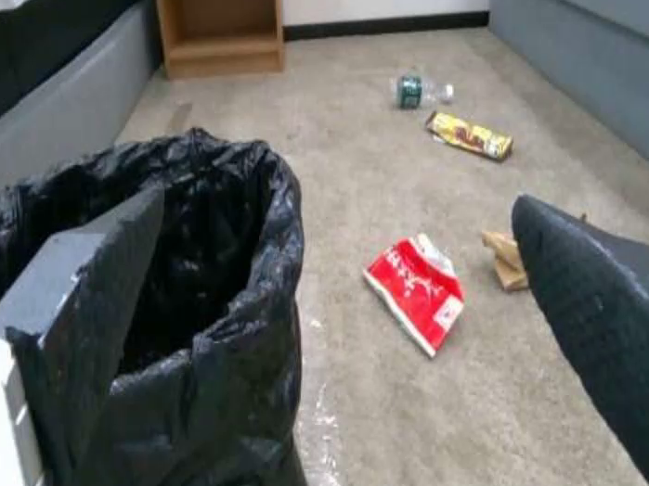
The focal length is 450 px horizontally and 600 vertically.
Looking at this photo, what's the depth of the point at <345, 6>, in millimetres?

about 1742 millimetres

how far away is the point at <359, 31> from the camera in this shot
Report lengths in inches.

about 70.1 inches

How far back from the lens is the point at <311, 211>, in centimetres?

about 89.3 centimetres

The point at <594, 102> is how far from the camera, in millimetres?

about 1138 millimetres

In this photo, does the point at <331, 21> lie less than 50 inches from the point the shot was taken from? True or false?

false

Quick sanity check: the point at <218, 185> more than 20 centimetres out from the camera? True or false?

true

